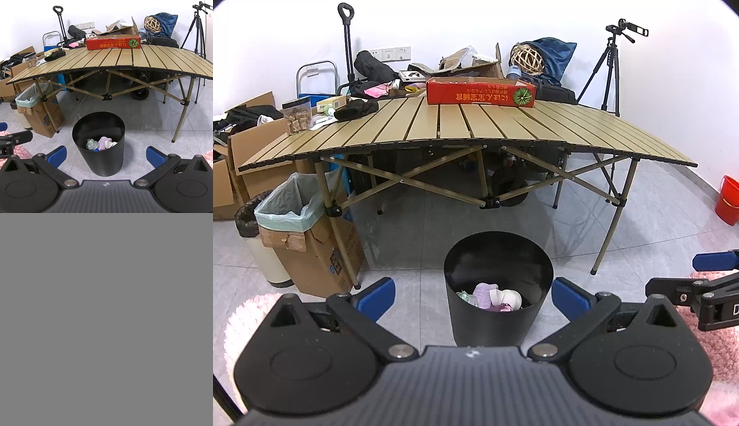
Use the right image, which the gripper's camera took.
[request] Tell me which of the tripod at pixel column 610, row 69 and the red box at pixel column 481, row 92 sits nearer to the lens.
[reply] the red box
[request] From this vantage point, how far off is the tan folding table at pixel column 476, row 131?
[reply] 45.0 centimetres
[request] Roughly how much farther back than the lined cardboard bin at pixel column 302, row 236 is the black round trash bin at pixel column 497, row 289?
[reply] 14.9 centimetres
[request] What distance separates the surface at column 470, row 134 from the camera?
[reply] 44.4 centimetres
